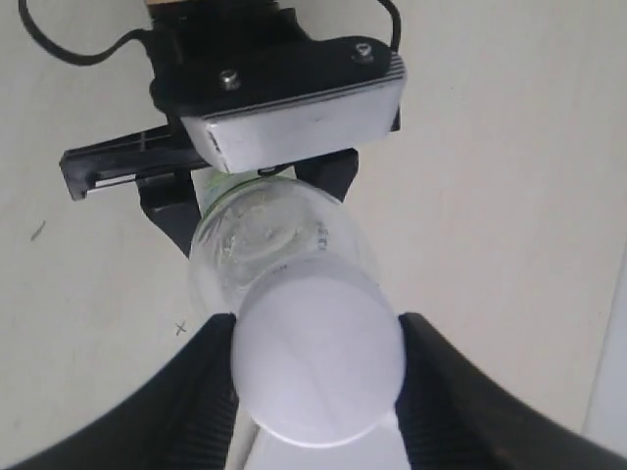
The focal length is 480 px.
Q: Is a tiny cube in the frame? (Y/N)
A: N
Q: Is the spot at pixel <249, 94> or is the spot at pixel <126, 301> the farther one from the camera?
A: the spot at pixel <126, 301>
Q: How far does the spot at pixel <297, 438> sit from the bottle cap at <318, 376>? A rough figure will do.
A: 1 inch
